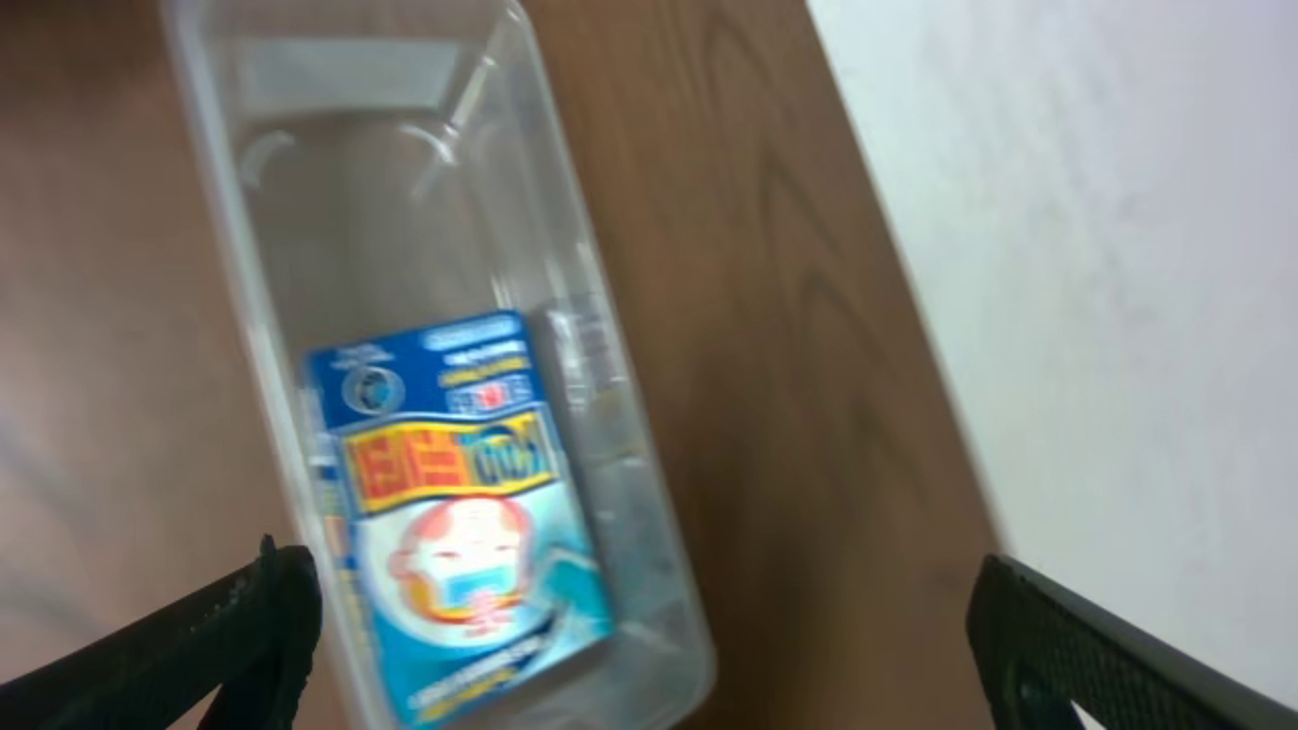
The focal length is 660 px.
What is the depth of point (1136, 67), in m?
0.367
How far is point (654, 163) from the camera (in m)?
0.422
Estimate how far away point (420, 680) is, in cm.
28.4
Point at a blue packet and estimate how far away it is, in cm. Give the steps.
Position in the image: (461, 540)
Edges: (398, 333), (505, 691)
Size in the image = sqrt((505 - 398)^2 + (691 - 333)^2) = 374 px
Physical size: about 17.0 cm
Depth = focal length * physical size / size in the image = 660 * 17.0 / 374 = 30.0 cm
